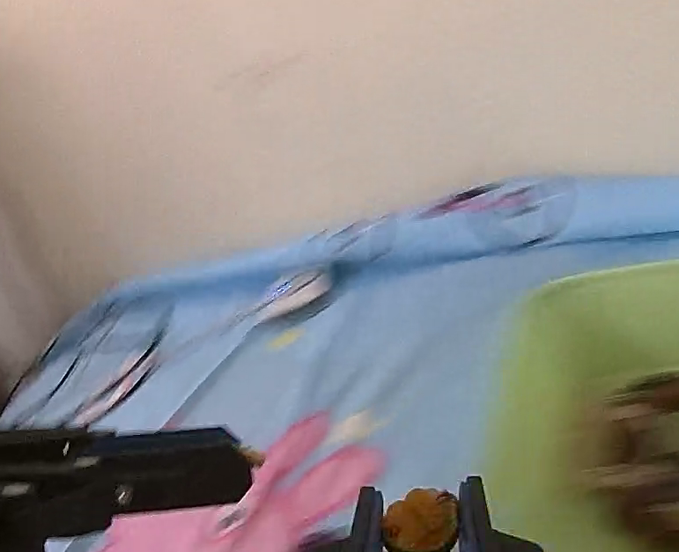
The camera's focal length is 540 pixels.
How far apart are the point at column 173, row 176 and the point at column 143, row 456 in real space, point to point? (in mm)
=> about 505 millimeters
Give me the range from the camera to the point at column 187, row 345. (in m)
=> about 0.515 meters
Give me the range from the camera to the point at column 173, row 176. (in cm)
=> about 59.7 centimeters
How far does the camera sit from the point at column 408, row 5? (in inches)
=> about 15.9 inches
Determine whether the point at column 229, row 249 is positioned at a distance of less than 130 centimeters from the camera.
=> yes
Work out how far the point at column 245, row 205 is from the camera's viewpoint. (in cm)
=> about 57.1 centimeters
